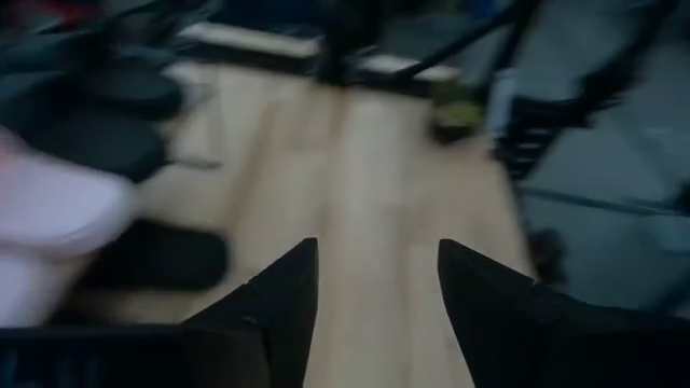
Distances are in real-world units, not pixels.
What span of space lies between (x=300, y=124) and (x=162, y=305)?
42.2cm

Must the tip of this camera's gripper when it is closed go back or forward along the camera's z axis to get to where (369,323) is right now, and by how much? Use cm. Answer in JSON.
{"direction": "forward", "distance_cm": 32.6}

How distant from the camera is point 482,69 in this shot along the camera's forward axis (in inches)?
30.78

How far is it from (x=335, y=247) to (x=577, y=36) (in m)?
3.932

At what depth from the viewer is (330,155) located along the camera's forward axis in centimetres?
65.1

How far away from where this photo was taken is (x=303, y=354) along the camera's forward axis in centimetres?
8.5

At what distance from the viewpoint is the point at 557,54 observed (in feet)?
9.718

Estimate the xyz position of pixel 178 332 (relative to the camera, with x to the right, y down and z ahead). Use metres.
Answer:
(-0.017, 0.013, 0.034)

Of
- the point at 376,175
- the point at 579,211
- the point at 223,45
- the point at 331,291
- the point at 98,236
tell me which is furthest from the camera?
the point at 579,211

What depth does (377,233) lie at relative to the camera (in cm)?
53.5

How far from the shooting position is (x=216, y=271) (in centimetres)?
43.4

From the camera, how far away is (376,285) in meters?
0.473

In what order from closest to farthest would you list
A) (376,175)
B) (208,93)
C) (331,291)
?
(331,291) → (376,175) → (208,93)

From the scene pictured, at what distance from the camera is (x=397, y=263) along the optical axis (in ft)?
1.647

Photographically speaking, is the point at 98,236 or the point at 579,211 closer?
the point at 98,236

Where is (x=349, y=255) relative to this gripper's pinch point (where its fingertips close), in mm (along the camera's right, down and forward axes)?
(-7, 65, 391)

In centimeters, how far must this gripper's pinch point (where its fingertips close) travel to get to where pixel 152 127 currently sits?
35.1

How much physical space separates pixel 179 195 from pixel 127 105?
17.4cm

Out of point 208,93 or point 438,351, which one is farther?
point 208,93

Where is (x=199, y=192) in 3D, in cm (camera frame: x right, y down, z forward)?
(-23.1, -0.8, 54.5)

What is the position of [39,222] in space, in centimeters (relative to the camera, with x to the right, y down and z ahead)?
(-24.5, 2.0, 27.5)

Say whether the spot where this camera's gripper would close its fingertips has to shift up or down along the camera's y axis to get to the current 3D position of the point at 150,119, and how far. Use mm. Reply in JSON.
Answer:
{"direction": "up", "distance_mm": 109}

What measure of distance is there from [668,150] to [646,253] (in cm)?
118.0

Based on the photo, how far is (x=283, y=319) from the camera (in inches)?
2.60

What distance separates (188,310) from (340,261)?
0.202 meters

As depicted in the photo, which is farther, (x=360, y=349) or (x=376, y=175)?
(x=376, y=175)

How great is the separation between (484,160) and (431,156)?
112 mm
